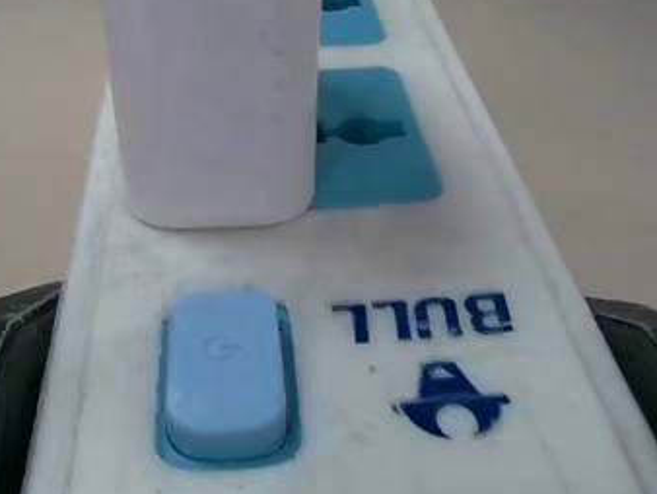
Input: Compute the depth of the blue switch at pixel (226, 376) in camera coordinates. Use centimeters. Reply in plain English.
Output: The estimated depth of the blue switch at pixel (226, 376) from the camera is 6.8 cm.
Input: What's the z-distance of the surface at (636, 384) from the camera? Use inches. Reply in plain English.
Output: The distance from the camera to the surface at (636, 384) is 3.1 in.
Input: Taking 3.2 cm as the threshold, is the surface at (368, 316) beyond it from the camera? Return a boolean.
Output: true
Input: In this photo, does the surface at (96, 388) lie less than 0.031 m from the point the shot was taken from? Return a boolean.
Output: false
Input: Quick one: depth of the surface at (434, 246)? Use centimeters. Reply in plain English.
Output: The camera is separated from the surface at (434, 246) by 8.4 cm.
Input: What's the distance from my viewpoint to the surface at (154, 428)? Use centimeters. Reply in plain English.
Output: The distance between the lens and the surface at (154, 428) is 6.6 cm.
